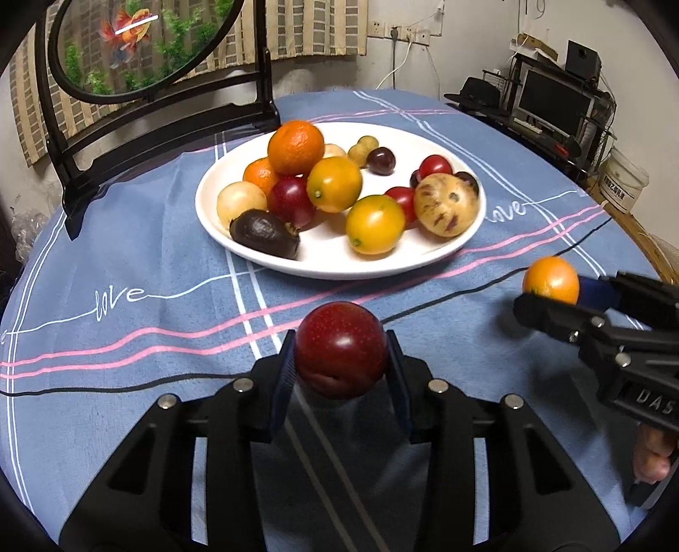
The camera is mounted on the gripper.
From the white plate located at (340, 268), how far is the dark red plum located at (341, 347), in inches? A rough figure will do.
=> 2 inches
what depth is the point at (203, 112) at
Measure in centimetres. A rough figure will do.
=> 29 centimetres
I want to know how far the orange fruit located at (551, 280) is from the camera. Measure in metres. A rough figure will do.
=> 0.10 metres
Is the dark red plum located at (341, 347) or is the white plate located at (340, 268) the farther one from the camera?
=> the white plate
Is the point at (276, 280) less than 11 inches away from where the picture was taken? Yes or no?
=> yes
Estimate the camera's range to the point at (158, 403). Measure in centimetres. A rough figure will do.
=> 6 centimetres
